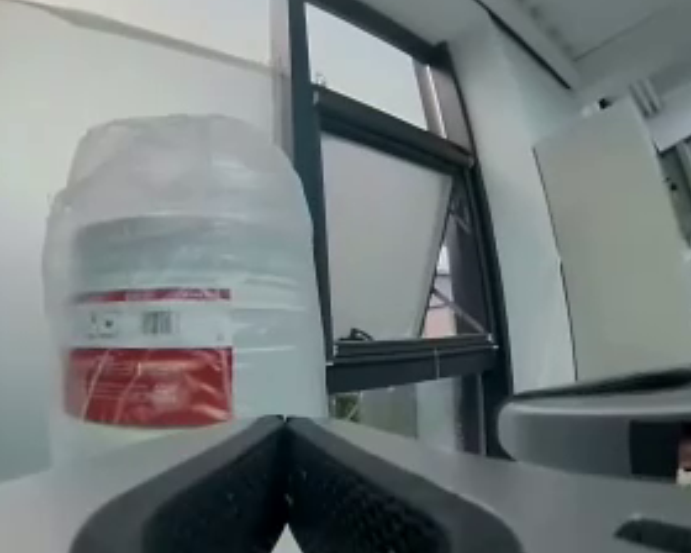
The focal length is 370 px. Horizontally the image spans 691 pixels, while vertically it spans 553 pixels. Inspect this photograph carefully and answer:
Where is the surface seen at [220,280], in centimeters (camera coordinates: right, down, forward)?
(-8.8, 0.4, 25.5)

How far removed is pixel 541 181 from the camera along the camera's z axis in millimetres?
1358

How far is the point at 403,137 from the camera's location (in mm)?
1300

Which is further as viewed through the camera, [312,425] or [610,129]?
[610,129]

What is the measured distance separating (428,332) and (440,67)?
1285mm

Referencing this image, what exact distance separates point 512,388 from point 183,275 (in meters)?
1.43

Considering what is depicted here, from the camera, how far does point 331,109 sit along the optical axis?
1097mm

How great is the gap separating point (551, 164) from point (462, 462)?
5.023 ft

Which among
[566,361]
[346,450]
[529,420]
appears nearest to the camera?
[346,450]

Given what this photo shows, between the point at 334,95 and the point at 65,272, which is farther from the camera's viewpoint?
the point at 334,95

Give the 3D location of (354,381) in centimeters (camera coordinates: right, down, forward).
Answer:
(2.6, 28.1, 99.2)

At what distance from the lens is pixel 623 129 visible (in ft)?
3.66

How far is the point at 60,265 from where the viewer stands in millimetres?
244

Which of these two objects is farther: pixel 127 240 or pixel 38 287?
pixel 38 287

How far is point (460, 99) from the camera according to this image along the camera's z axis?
1.62 meters

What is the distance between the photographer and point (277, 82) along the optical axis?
3.443ft

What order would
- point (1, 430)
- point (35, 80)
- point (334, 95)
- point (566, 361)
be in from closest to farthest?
point (1, 430), point (35, 80), point (334, 95), point (566, 361)

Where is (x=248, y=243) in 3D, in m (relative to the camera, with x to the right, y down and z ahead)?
(-0.073, -0.025, 0.272)

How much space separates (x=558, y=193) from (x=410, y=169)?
565 mm

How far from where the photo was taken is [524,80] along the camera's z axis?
1.57 metres

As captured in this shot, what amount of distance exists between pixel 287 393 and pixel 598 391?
209 mm

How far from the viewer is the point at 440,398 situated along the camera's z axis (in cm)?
140.4

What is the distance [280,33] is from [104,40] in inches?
22.46
